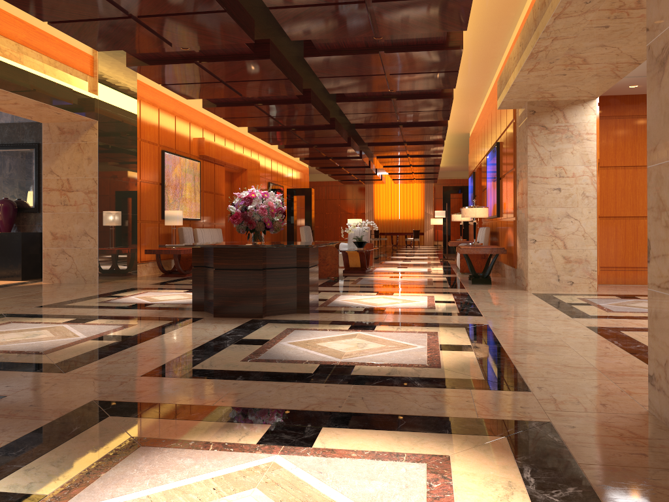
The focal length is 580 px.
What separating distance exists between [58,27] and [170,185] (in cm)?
587

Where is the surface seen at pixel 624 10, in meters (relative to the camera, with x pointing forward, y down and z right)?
(4.89, -1.83, 2.45)

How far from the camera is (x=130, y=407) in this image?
9.55 feet

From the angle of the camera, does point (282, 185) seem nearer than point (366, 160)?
No

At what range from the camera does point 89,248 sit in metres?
9.77

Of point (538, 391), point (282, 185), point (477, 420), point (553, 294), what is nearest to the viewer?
point (477, 420)

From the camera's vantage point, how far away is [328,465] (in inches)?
86.3

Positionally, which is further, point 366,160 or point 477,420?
point 366,160

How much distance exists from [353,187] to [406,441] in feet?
103

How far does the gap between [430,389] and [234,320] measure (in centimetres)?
292

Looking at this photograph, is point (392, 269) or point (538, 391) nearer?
point (538, 391)

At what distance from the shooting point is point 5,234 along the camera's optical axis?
10317mm

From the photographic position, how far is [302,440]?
96.5 inches

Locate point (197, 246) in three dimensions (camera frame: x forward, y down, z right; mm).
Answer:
(5790, 189, -1369)

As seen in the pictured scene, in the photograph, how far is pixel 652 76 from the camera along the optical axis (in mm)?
2776

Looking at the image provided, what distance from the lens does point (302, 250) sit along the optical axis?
618 cm

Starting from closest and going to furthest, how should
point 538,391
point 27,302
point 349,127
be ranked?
1. point 538,391
2. point 27,302
3. point 349,127

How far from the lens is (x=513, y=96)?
8037mm

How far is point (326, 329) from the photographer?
517 cm

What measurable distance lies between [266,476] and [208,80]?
8022 mm

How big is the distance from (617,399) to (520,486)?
1329 millimetres

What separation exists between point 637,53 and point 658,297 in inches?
170

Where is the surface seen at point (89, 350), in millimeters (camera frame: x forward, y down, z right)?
(4319, 911, -1826)
